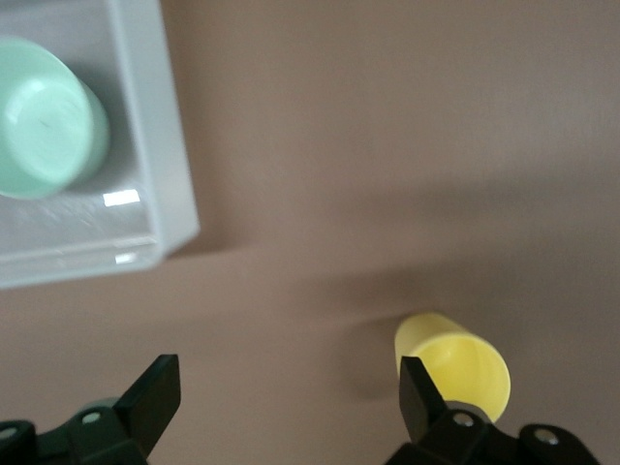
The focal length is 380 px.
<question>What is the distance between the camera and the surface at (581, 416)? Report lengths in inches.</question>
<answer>13.5 inches</answer>
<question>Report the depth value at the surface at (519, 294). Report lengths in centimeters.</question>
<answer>33.2 centimeters</answer>
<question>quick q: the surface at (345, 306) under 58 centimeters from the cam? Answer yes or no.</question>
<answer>yes</answer>
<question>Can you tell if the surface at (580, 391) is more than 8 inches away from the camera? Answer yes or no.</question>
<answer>yes</answer>
